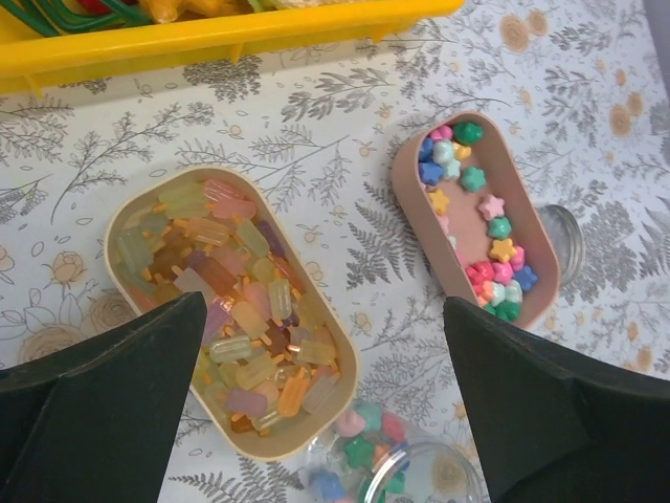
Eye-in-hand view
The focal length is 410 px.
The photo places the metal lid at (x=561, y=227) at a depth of 433 mm.
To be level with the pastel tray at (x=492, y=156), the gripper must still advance 217 mm.
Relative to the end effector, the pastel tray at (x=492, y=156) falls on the right.
